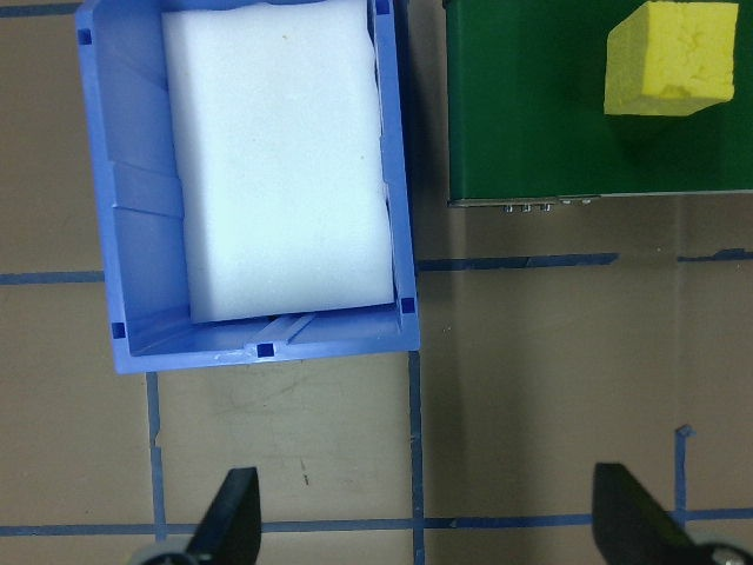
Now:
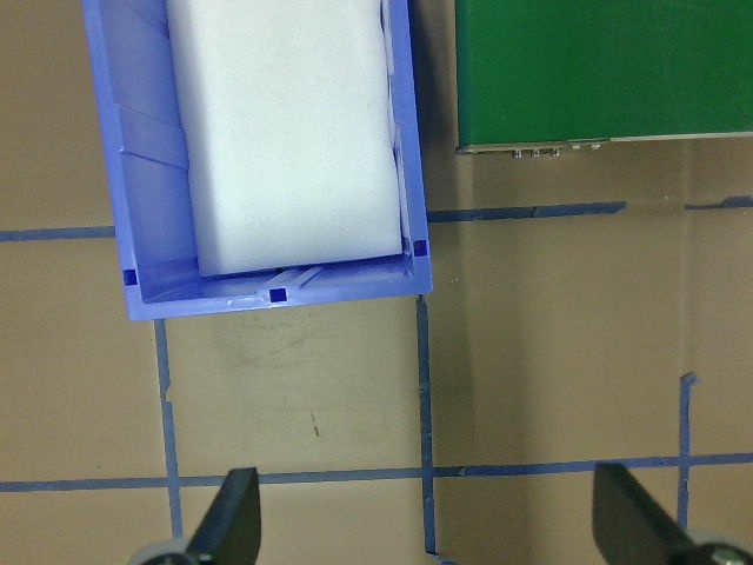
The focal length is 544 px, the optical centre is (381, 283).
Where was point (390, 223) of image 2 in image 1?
[382, 272]
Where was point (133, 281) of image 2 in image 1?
[122, 334]
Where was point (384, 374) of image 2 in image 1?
[375, 423]
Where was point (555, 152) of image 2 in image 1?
[546, 207]
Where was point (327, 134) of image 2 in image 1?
[321, 185]
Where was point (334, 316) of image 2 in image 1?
[326, 363]
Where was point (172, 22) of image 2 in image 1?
[171, 76]
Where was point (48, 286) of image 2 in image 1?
[42, 329]
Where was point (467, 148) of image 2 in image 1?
[459, 203]
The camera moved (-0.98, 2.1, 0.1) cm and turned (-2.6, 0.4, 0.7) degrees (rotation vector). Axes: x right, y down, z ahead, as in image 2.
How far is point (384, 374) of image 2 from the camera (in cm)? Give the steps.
Same point in image 1: (375, 423)
Lens distortion: small
Corrected for the turn = (375, 423) rotated by (2.6, -0.4, -0.7) degrees = (373, 397)
Disparity in y = 397 − 374 = 23 px
Pixels from centre = 397 − 283 = 114 px
Depth = (focal length × move down − pixels from centre × move ahead) / disparity = (544 × 2.1 − 114 × 0.1) / 23 = (1142.4 − 11.4) / 23 = 1131 / 23 = 49.2 cm
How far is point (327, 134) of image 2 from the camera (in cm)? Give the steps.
Same point in image 1: (321, 185)
Lens distortion: small
Corrected for the turn = (321, 185) rotated by (2.6, -0.4, -0.7) degrees = (315, 160)
Disparity in y = 160 − 134 = 26 px
Pixels from centre = 160 − 283 = -123 px
Depth = (focal length × move down − pixels from centre × move ahead) / disparity = (544 × 2.1 − (-123) × 0.1) / 26 = (1142.4 − (-12.3)) / 26 = 1154.7 / 26 = 44.4 cm
